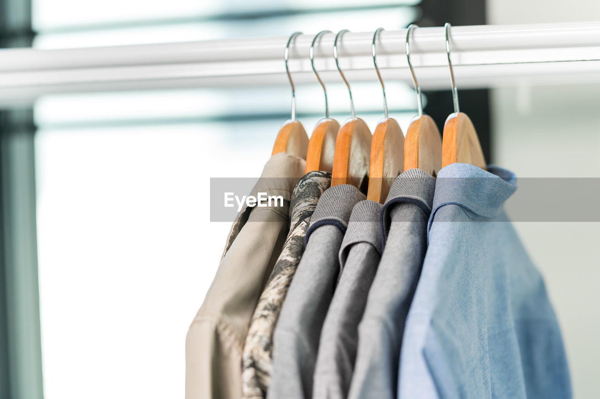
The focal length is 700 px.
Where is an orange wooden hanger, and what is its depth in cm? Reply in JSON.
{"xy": [385, 147], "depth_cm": 70.7}
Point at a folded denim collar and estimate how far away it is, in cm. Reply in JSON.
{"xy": [473, 188], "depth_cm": 64.0}
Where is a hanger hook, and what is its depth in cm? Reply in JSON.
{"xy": [413, 71], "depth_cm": 71.6}
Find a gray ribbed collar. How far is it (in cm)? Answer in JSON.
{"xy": [409, 193], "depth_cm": 63.4}
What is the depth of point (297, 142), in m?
0.759
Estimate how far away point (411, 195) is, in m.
0.630
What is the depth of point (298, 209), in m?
0.680
